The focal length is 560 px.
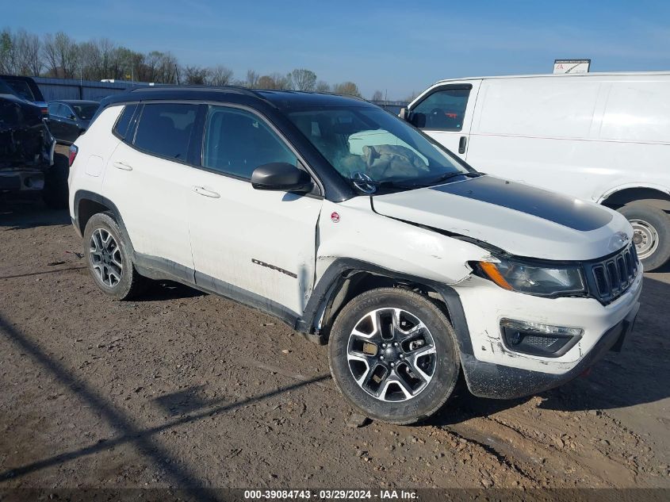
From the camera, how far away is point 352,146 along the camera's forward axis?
12.4ft

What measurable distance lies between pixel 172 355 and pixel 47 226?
16.3 ft

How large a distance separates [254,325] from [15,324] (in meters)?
1.90

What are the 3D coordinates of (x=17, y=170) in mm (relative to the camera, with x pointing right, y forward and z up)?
(-4410, 7789, 1122)

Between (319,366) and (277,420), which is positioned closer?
(277,420)

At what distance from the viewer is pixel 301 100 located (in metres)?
4.01

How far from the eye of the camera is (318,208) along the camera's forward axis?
334 centimetres

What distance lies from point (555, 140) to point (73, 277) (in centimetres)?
569

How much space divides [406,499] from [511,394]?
763 mm

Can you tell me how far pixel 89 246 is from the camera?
5117mm

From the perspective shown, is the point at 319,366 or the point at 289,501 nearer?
the point at 289,501

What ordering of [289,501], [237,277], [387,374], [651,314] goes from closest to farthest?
[289,501] < [387,374] < [237,277] < [651,314]

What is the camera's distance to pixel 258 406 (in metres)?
3.42

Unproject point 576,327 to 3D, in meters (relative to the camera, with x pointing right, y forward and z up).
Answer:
(1.20, 2.78, -0.38)

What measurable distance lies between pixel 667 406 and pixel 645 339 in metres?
1.11

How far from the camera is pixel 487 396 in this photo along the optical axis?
296 cm

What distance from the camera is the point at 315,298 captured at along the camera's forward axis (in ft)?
11.1

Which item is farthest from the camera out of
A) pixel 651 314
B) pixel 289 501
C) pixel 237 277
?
pixel 651 314

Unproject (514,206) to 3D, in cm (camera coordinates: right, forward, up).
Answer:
(106, 330, 26)

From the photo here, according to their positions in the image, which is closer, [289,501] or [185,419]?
[289,501]

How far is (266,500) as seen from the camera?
2.65 metres

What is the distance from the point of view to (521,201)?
345 centimetres

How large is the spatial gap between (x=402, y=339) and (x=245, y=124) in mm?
1835
